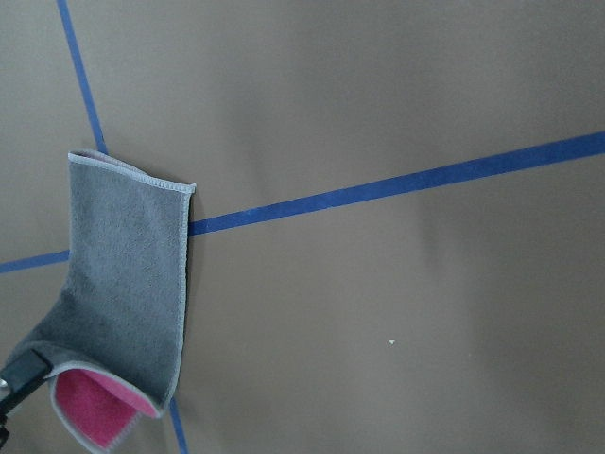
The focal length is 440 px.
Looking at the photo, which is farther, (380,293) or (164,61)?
(164,61)

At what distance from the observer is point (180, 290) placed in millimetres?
339

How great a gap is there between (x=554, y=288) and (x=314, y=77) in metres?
0.18

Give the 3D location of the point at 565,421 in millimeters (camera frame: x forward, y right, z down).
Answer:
(234, 142, 106)

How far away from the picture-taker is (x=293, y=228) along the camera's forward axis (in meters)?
0.29

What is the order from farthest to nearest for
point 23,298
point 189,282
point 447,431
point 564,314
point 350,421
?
point 23,298 > point 189,282 > point 350,421 > point 447,431 > point 564,314

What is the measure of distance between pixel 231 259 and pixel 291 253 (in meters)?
0.05

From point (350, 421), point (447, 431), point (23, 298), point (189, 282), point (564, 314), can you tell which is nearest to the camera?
point (564, 314)

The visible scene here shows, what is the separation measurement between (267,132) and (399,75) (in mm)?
90

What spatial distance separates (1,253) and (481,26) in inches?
18.97

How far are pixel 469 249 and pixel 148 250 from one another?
24.0cm

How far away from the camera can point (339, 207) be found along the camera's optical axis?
0.883 feet

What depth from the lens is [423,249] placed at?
9.88 inches

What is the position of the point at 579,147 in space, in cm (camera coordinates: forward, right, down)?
(20.7, 13.2, -3.7)

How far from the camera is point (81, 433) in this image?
343 mm

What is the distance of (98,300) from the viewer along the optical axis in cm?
38.4

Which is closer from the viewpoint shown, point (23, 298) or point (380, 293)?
point (380, 293)

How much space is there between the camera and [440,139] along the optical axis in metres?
0.23

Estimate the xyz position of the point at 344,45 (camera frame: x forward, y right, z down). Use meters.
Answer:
(0.249, 0.024, -0.103)

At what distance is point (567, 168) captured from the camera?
0.693ft

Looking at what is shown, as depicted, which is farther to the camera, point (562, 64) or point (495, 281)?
point (495, 281)

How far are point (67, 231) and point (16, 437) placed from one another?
11.64 inches

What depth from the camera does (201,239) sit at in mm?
324
